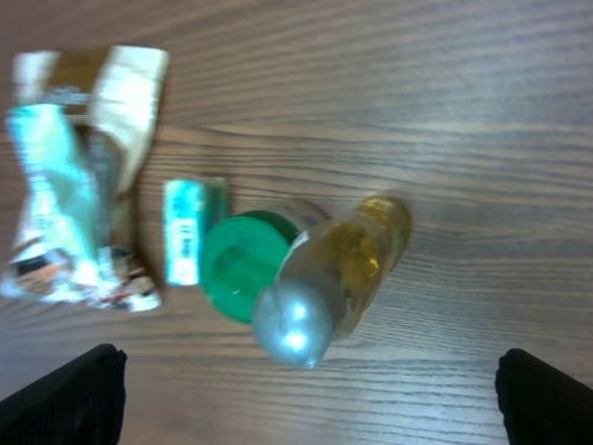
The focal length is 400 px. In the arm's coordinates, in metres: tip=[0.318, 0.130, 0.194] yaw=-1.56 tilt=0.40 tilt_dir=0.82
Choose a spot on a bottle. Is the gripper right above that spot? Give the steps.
Bottle: pixel (350, 260)
Going straight down, the gripper lands at: (399, 240)
Offset right in the picture: about -0.012 m
Offset up in the picture: about 0.006 m, ignoring height (the point only appears below the landing spot because of the viewpoint)
Picture right, in the arm's axes = (cos(yaw), sin(yaw)) = (cos(-1.56), sin(-1.56)) = (0.011, -1.000)
Picture up, in the arm's axes = (-sin(yaw), cos(yaw)) = (1.000, 0.011)
Move = offset right * picture right + offset up * picture up = -0.012 * (0.011, -1.000) + 0.006 * (1.000, 0.011) = (0.006, 0.012) m
Goal = tip + move = (0.318, 0.130) + (0.006, 0.012) = (0.324, 0.142) m
Distance to move = sqrt(0.006^2 + 0.012^2) = 0.013 m
Lined up (within 0.02 m)? 0.013 < 0.02, so yes
